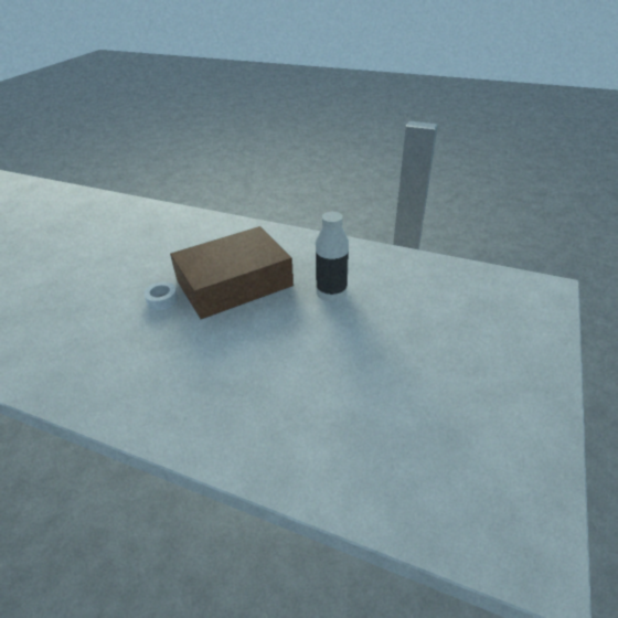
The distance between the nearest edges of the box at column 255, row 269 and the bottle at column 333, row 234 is 3.9 cm.
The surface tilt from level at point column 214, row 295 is 90°.
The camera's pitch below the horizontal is 40°.
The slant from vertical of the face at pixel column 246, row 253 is 90°.
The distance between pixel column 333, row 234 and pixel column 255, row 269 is 13.4 cm.
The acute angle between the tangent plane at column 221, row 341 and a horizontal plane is 0°.
